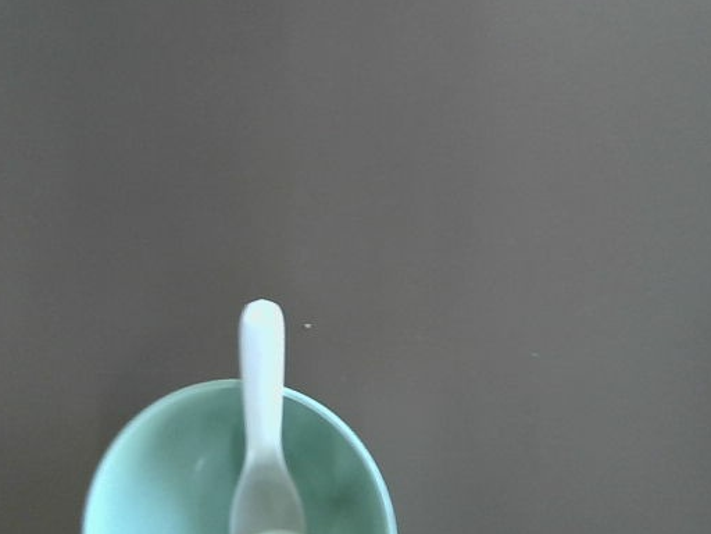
(1) Which one is less deep in the scene, pixel (x=572, y=448) or pixel (x=263, y=384)?
Solution: pixel (x=263, y=384)
(2) Pixel (x=589, y=282) — depth?
Solution: around 30.8 centimeters
(3) In terms of distance to the camera, which is greater: pixel (x=365, y=187) or pixel (x=345, y=431)?
Solution: pixel (x=365, y=187)
(4) What's the length of the vector from pixel (x=589, y=282) to pixel (x=572, y=448)?
Solution: around 7.8 centimeters
(5) In three-dimensional space, how far apart are pixel (x=263, y=384) and pixel (x=345, y=431)?
Solution: around 3.9 centimeters
